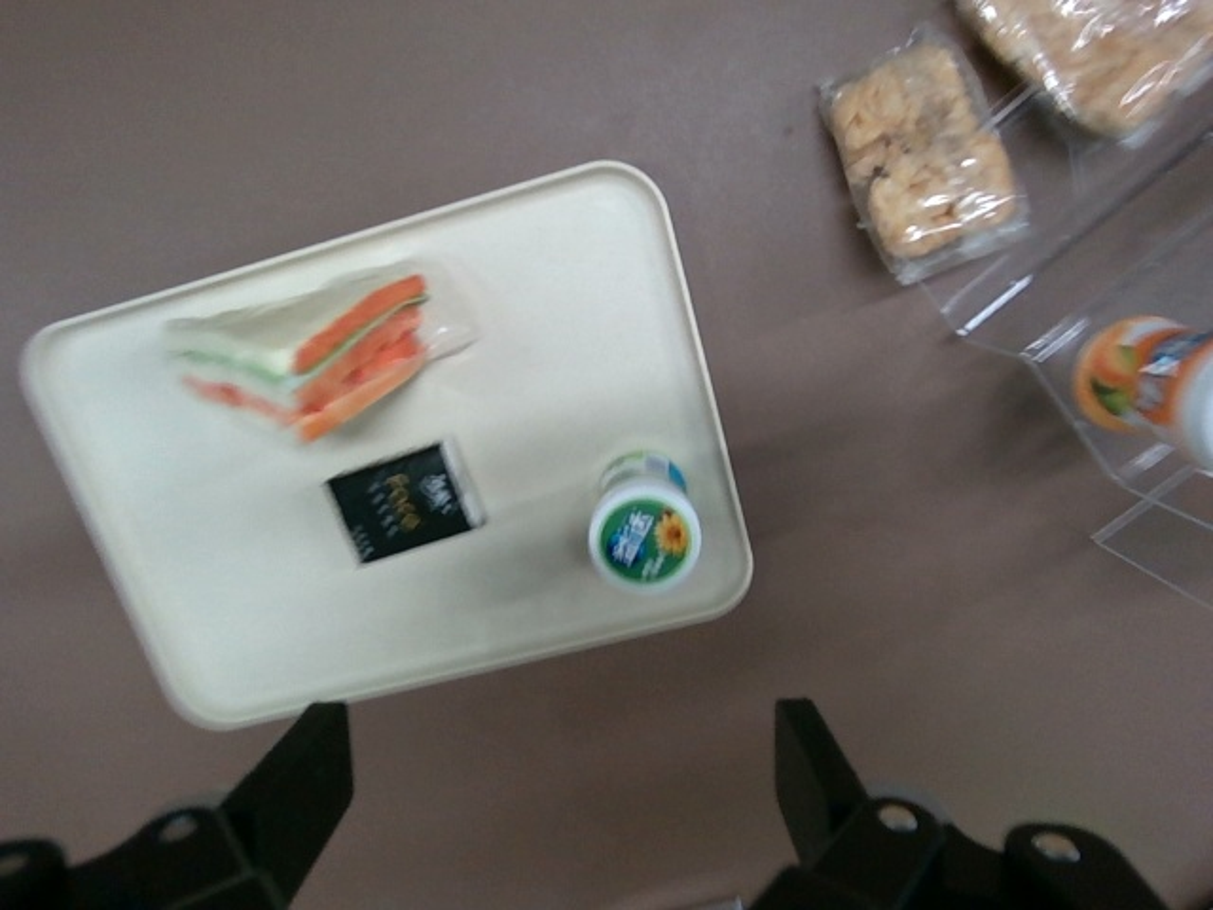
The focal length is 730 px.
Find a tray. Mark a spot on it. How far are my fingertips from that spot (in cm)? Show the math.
Where the fingertips would meet: at (569, 707), depth ≈ 15.5 cm
Tray: at (192, 628), depth ≈ 46.4 cm
Forward = object depth - fingertip depth = 46.4 - 15.5 = 30.9 cm
Right of the fingertips ≈ -26.1 cm
Down from the fingertips ≈ 5.7 cm
Distance = √(forward² + right² + down²) = √(30.9² + (-26.1)² + 5.7²) = 40.8 cm
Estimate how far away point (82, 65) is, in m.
0.387
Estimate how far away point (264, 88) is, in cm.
38.6
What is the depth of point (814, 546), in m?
0.437
